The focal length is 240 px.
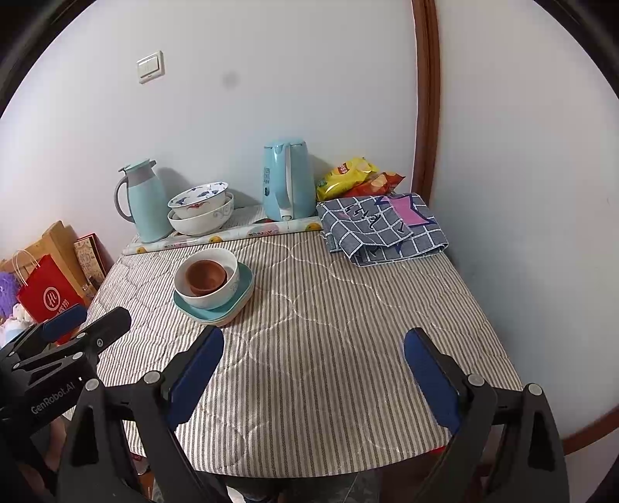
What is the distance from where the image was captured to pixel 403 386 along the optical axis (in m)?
0.288

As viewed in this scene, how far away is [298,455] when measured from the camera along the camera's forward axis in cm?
22.5

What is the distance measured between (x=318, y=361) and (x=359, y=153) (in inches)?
23.99

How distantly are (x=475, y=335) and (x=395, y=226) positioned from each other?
0.296 m

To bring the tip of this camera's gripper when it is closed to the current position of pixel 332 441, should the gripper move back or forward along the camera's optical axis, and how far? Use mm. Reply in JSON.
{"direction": "forward", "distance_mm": 109}

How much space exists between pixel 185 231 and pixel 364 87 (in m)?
0.641

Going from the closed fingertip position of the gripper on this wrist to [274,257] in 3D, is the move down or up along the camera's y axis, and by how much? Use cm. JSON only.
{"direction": "up", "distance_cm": 5.1}

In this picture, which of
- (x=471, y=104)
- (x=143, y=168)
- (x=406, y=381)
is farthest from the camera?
(x=143, y=168)

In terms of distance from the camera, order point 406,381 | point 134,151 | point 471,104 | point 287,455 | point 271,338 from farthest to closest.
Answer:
point 134,151
point 471,104
point 271,338
point 406,381
point 287,455

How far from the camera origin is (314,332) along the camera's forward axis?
0.370 meters

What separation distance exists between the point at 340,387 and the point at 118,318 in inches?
11.05

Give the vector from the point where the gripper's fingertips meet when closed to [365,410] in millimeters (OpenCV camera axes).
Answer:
(67, 158, 139)

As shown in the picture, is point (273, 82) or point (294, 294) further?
point (273, 82)

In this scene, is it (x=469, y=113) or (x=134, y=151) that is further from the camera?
(x=134, y=151)

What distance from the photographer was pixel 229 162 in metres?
0.640

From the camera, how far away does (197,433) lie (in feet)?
0.778

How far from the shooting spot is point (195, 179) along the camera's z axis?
65.1 centimetres

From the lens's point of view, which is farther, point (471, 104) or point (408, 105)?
point (408, 105)

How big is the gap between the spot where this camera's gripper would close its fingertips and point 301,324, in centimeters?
26.3

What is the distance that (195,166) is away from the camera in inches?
24.69

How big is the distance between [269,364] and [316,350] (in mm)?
74

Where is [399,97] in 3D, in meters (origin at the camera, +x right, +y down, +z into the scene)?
(0.258, -0.505, 0.561)

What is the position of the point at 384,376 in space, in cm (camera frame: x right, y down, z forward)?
(10.0, 16.1, 30.3)

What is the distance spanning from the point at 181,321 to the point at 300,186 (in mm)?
409

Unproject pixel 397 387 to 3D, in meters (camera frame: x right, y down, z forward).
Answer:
(0.116, 0.174, 0.289)

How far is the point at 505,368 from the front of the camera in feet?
0.903

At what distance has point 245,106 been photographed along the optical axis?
54.4 cm
